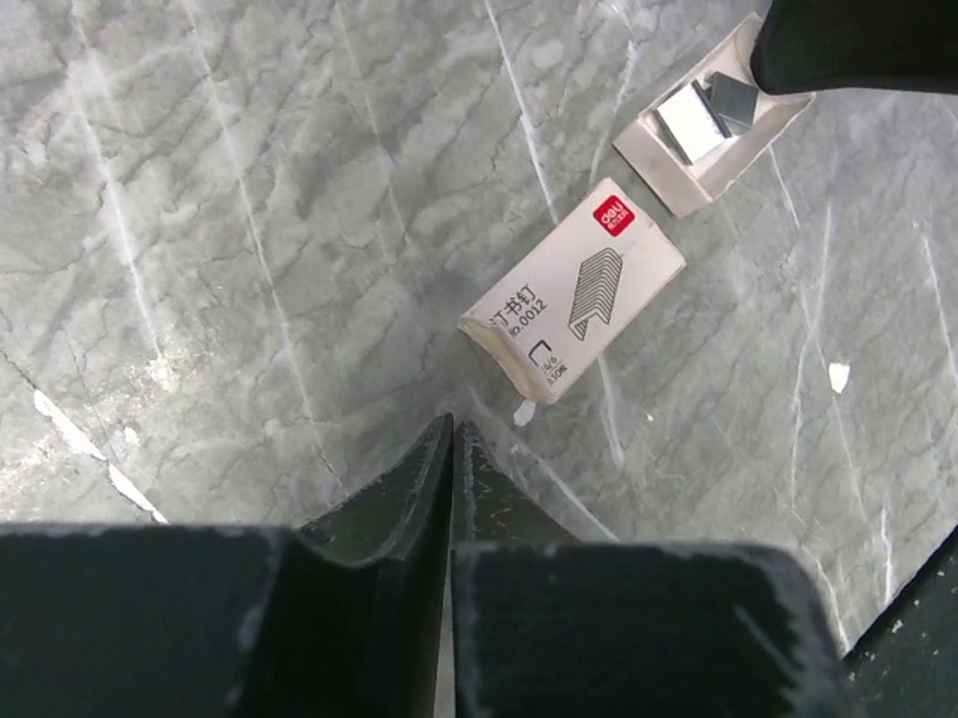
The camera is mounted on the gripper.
Gripper needs to go left or right to reach the small white box at 566,299?
right
Distance from the jaw tips to the small white box at 566,299 along the approach axis in cm? No need to be exact.
2
